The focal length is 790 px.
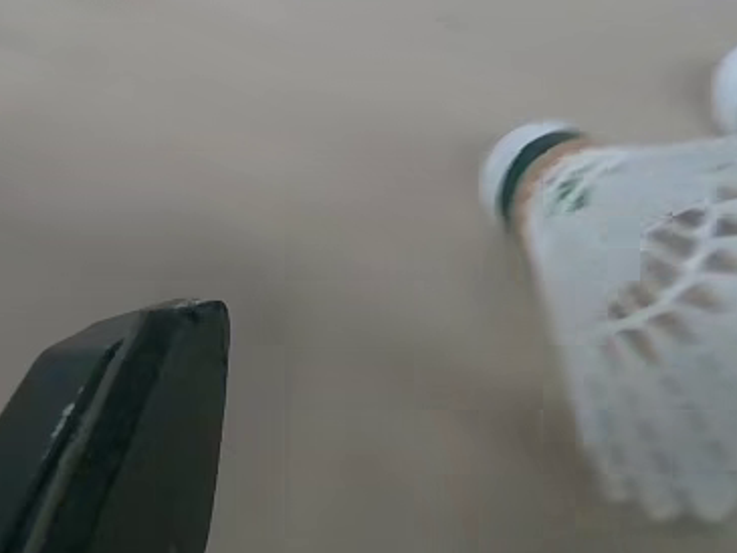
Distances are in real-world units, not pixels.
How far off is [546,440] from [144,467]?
3.46 inches

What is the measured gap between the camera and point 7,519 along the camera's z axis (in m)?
0.06

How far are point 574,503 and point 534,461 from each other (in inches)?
0.42

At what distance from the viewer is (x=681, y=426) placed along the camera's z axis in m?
0.12

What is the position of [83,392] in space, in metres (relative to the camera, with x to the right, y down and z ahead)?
(-0.024, 0.010, 0.069)

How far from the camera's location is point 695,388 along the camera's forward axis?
0.12 metres

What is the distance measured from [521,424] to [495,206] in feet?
0.18

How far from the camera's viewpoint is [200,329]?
0.09 metres

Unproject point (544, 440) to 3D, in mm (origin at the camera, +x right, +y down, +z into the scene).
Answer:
(31, 29, 140)

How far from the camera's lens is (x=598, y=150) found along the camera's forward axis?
162 mm

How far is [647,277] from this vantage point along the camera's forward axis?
135mm

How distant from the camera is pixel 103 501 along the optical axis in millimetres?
62

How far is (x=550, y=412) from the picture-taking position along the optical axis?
0.14m

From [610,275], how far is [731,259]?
2.0 centimetres

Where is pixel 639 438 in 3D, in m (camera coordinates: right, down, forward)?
(0.043, 0.026, 0.124)

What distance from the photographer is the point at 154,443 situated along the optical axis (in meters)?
0.07
